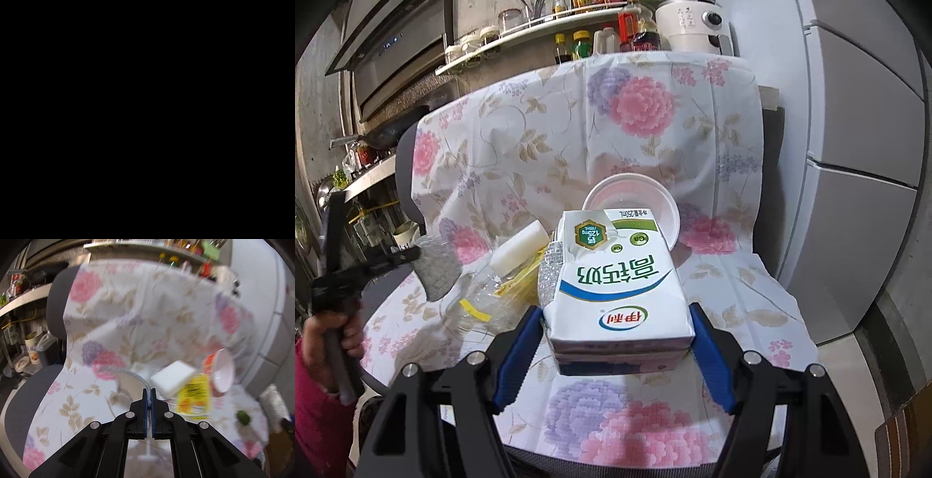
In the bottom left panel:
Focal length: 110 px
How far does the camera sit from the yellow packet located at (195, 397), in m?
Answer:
0.241 metres
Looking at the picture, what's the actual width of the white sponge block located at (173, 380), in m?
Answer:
0.070 metres
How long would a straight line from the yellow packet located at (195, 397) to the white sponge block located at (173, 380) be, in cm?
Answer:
6.7 centimetres
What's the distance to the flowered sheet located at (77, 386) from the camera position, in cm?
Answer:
26.1 centimetres
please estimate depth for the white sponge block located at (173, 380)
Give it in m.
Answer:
0.263 metres
